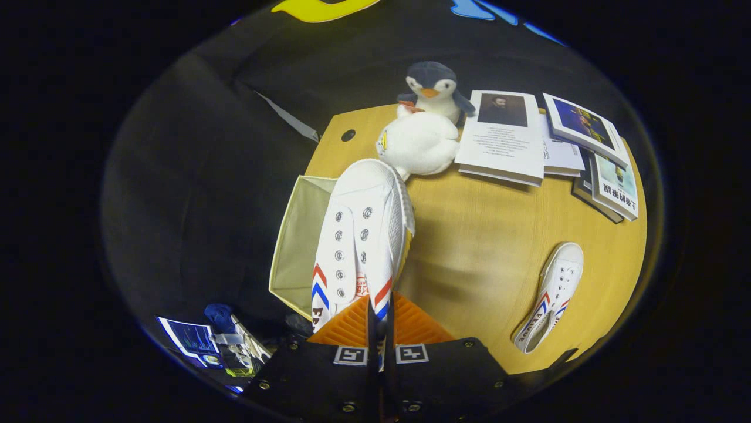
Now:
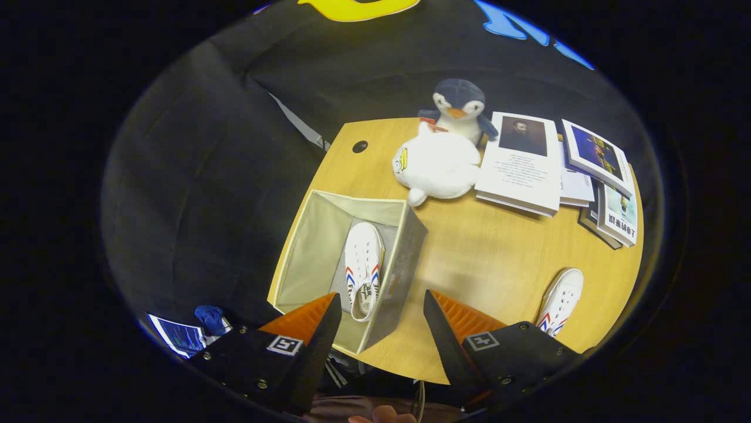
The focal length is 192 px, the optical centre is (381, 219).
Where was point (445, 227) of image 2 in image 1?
[431, 203]
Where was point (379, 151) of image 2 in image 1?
[366, 137]
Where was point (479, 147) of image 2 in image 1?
[458, 124]
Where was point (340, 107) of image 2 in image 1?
[327, 101]
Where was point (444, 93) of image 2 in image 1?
[415, 76]
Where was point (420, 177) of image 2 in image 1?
[400, 155]
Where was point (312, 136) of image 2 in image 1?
[307, 131]
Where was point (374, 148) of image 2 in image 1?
[361, 135]
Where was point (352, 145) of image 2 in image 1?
[341, 135]
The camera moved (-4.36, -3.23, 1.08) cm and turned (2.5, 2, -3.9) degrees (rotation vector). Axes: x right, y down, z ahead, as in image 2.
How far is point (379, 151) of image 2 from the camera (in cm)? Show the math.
Match in image 1: (366, 137)
Lens distortion: too large to triangulate
Estimated depth ≈ 58.2 cm
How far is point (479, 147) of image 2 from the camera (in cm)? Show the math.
Match in image 1: (458, 124)
Lens distortion: too large to triangulate
Estimated depth ≈ 40.9 cm
